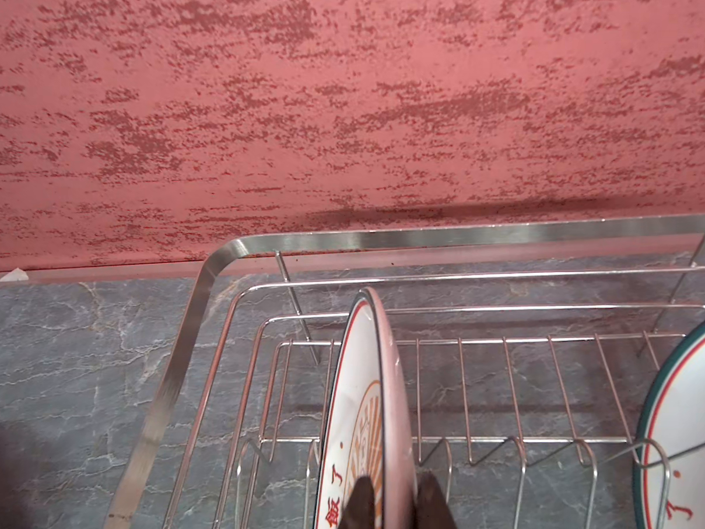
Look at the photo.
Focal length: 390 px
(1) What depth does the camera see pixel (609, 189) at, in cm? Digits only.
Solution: 29.7
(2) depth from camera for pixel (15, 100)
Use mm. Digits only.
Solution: 286
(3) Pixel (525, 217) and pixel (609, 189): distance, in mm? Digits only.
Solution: 66
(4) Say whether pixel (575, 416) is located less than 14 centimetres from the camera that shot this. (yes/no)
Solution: no
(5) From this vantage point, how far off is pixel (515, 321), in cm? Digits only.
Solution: 28.9
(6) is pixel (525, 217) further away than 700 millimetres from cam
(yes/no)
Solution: no
